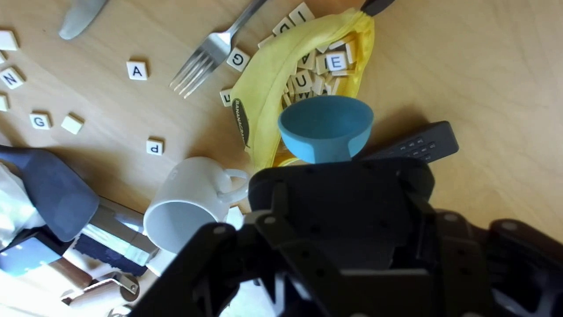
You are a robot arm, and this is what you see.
Say the depth of the fork at (217, 44). [centimetres] 32.7 cm
Can you tell me which is farther away, the remote at (424, 141) or the spot at (112, 170)? the spot at (112, 170)
If you measured straight from the pouch at (264, 83) to the fork at (217, 44) with a ruler, what would you get? [centimetres] 6.8 cm
Compare the scoop at (325, 119) with the knife at (84, 18): which one is closer to the camera? the scoop
Work out how far the block at (336, 61) is from the camera's viewpoint. [centimetres] 31.5 cm
Depth-wise, which is further back, the pouch at (264, 83) or the spot at (350, 189)? the pouch at (264, 83)
What distance separates the spot at (70, 208) from the camera? [centimetres] 39.6 cm
